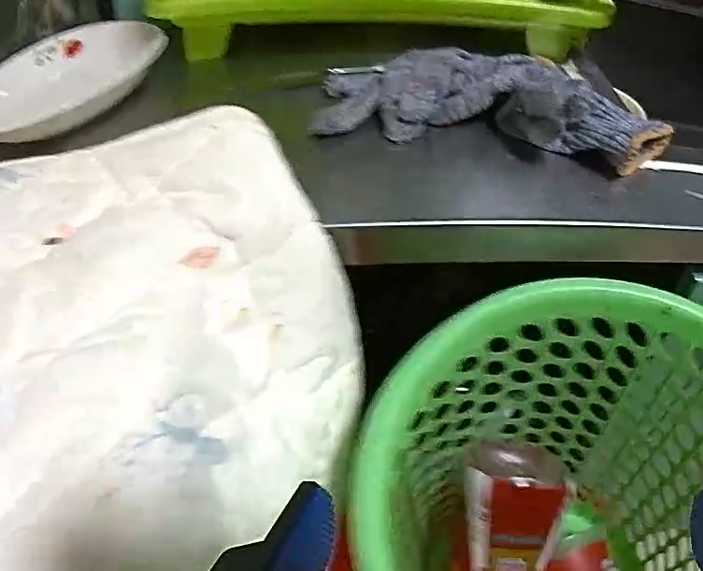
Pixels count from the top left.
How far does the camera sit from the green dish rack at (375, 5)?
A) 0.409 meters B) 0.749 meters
A)

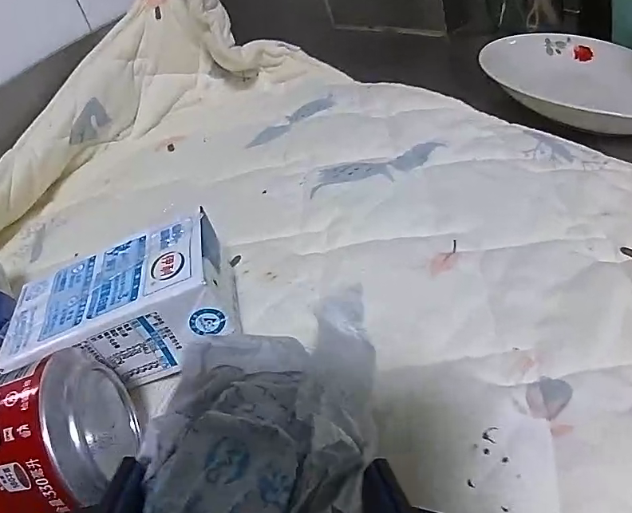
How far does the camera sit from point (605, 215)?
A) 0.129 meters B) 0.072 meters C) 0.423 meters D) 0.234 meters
D)

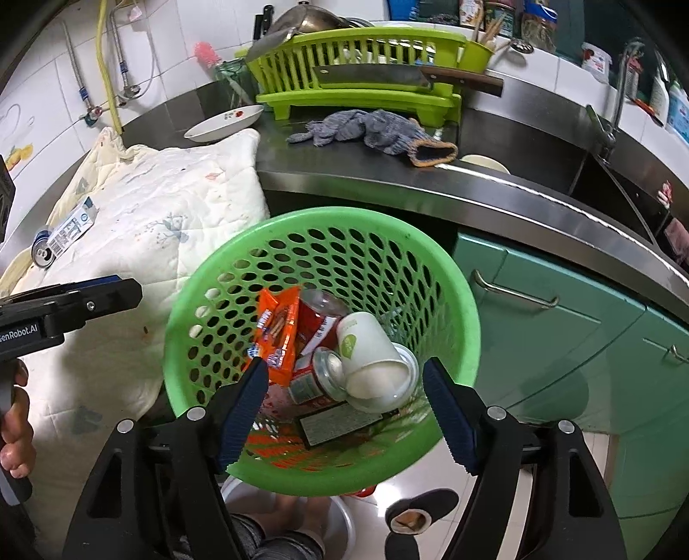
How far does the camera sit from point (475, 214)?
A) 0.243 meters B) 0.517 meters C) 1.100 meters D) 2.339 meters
A)

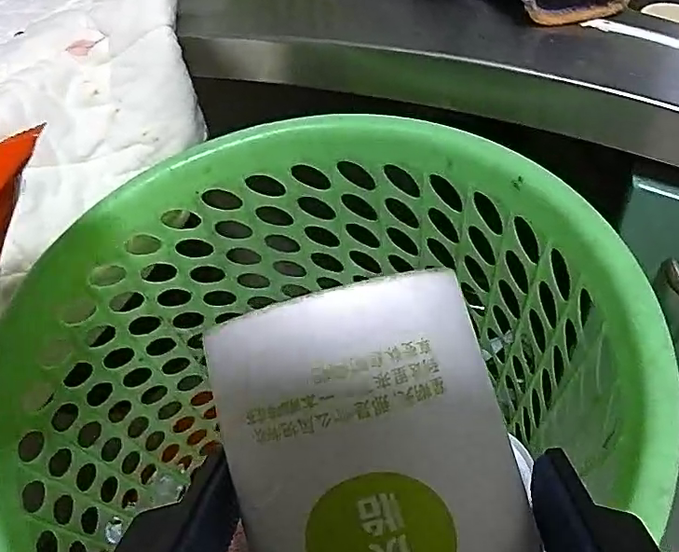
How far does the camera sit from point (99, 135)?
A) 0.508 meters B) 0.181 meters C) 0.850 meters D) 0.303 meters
D)

